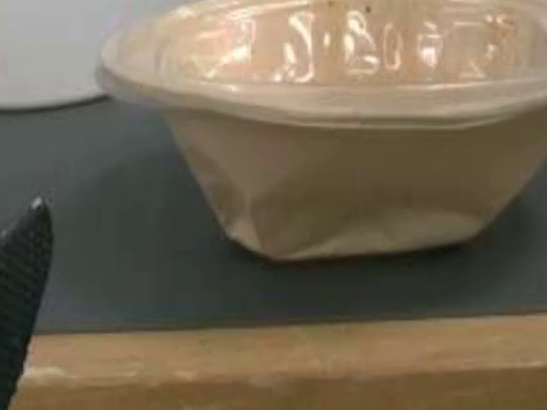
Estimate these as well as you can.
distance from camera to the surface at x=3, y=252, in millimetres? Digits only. 99
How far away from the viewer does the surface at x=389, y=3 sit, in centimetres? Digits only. 30.6
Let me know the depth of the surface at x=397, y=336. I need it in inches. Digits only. 8.9
